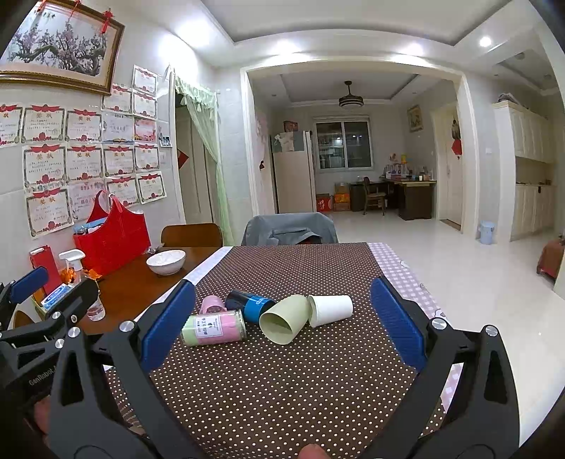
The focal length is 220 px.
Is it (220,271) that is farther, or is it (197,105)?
(197,105)

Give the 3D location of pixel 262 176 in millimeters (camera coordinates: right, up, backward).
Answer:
(-299, 609, -3079)

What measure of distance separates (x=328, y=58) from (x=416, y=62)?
117.7 centimetres

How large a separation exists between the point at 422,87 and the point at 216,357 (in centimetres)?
453.6

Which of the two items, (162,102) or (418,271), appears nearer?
(162,102)

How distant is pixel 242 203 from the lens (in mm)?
2607

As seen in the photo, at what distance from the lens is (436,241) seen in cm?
245.3

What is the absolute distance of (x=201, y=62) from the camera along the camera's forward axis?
1.897 m

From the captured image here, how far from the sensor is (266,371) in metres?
0.314

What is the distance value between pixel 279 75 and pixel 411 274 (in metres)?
3.374

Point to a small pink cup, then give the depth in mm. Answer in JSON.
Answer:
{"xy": [211, 304], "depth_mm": 446}

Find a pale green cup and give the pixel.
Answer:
(284, 320)

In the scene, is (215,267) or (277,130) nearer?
(215,267)

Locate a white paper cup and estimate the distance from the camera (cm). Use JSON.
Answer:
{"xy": [332, 310], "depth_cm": 41.3}

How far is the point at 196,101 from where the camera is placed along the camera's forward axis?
6.091 feet

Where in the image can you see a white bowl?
[166, 261]

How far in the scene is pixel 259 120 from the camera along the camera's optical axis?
318.6 cm

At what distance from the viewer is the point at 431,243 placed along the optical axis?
2429 mm

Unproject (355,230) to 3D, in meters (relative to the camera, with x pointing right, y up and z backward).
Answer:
(1.152, -0.178, -3.389)

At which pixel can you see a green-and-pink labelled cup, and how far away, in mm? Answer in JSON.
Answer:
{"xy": [214, 328], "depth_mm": 366}

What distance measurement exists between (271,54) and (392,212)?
3.783 m

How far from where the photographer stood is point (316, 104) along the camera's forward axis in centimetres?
451.0

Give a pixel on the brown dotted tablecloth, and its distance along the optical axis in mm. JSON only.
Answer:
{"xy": [283, 381], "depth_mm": 288}
